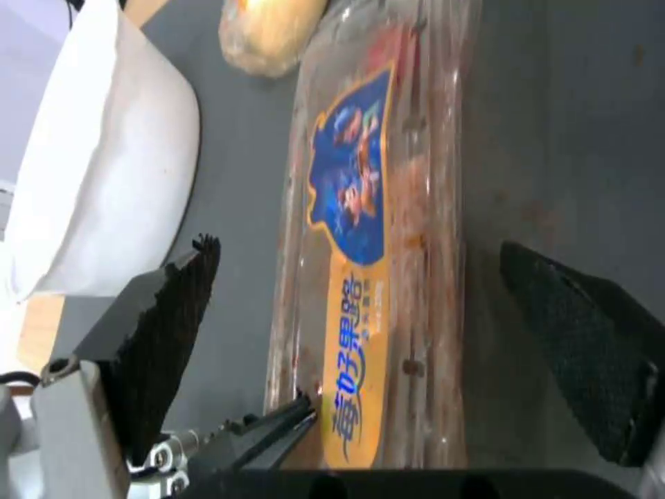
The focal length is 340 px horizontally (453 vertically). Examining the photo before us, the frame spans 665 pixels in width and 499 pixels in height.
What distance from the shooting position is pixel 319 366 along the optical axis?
0.145 m

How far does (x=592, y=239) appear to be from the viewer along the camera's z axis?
13.5cm

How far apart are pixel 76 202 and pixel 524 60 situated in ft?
0.927

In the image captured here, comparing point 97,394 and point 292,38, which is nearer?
point 97,394

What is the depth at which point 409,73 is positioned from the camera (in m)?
0.141

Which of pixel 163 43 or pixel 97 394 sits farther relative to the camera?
pixel 163 43

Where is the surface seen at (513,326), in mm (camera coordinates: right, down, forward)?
(78, 24, 145)

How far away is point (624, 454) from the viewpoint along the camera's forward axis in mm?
74

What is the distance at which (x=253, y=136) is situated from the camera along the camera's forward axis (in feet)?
0.908

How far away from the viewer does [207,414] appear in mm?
252

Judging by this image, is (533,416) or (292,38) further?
(292,38)

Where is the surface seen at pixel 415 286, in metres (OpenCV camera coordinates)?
(0.031, 0.010, 0.126)

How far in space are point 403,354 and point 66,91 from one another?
42.4cm

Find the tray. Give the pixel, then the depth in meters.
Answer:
(367, 277), 0.136 meters

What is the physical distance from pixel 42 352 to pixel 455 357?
572mm

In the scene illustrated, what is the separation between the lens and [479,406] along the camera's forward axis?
0.484 ft

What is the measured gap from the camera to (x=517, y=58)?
166mm

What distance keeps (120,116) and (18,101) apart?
96.9cm
